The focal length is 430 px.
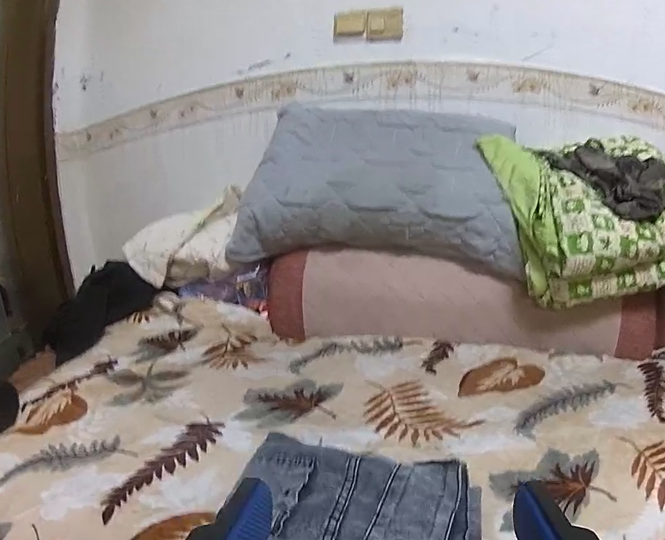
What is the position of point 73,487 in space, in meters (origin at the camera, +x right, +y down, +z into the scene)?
(-0.341, 0.245, 0.413)

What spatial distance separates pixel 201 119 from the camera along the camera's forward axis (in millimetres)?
1141

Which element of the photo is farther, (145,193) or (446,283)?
(145,193)

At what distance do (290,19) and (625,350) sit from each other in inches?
44.28

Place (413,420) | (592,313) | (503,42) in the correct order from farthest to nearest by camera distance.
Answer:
1. (503,42)
2. (592,313)
3. (413,420)

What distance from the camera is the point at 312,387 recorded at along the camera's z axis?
0.65 m

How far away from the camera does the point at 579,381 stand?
23.44 inches

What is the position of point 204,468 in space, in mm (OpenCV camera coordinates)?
(-163, 233, 462)

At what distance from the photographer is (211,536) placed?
85mm

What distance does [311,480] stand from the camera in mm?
370

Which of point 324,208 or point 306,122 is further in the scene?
point 306,122

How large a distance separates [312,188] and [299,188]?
2.7 centimetres

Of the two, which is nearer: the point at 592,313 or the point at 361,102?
the point at 592,313

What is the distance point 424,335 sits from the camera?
0.79m

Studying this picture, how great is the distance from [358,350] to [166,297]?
481 mm

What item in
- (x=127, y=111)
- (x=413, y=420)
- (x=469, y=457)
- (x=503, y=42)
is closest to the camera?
(x=469, y=457)

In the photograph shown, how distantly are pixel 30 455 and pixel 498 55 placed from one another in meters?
1.22

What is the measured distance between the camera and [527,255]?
679 mm

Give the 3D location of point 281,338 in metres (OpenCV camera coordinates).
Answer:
(-0.103, 0.136, 0.851)

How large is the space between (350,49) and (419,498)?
3.332ft

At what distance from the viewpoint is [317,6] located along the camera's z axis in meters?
0.98

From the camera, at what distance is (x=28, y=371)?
0.73 m

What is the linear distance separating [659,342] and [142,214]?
1.44 meters
